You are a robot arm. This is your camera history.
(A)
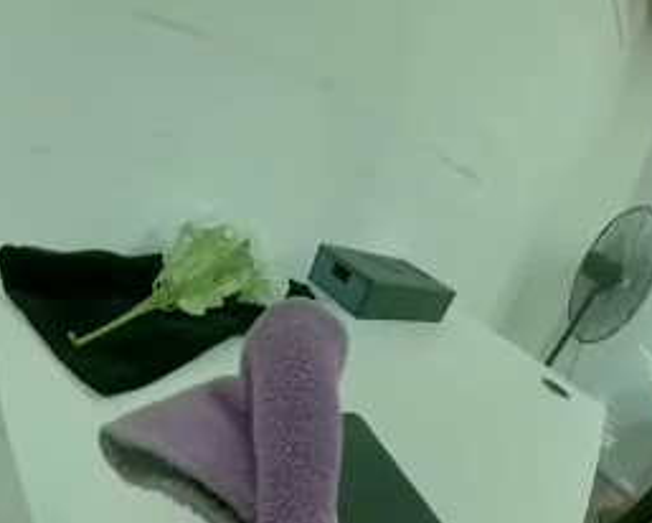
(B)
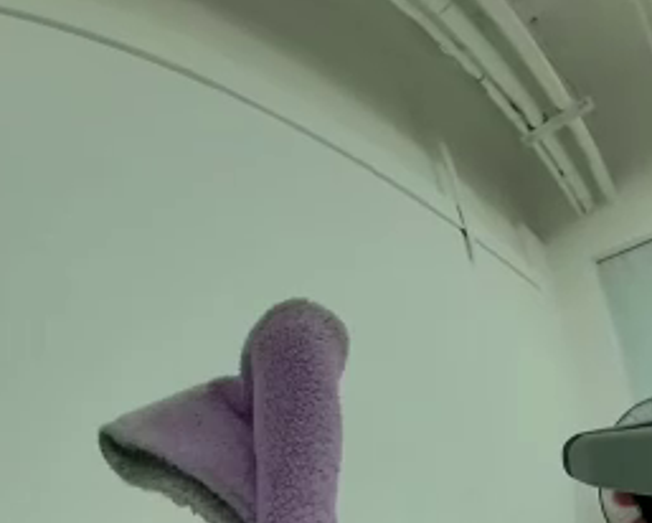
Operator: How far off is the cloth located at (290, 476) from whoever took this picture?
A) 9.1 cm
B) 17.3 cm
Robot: A)
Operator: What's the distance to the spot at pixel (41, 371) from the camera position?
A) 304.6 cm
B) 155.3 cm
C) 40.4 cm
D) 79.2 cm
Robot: C)
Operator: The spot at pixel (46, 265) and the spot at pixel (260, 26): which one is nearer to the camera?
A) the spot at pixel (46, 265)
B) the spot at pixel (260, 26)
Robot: A)
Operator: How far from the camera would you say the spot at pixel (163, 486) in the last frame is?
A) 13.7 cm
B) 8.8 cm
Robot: B)
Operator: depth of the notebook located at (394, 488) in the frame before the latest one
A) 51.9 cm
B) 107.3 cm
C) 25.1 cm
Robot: C)
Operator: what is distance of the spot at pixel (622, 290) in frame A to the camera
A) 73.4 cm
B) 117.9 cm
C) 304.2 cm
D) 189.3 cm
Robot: D)
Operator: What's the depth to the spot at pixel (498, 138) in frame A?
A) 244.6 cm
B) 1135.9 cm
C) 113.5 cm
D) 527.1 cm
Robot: C)
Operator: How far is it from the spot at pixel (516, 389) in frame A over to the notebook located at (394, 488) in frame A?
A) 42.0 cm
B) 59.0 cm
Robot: A)
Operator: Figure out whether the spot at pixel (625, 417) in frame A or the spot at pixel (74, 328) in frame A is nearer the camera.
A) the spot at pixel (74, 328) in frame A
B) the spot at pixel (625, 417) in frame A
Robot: A)
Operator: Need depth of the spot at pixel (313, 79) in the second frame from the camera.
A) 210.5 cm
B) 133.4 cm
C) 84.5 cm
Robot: B)
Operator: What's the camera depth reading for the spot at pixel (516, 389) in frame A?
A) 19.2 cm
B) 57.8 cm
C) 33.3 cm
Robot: B)
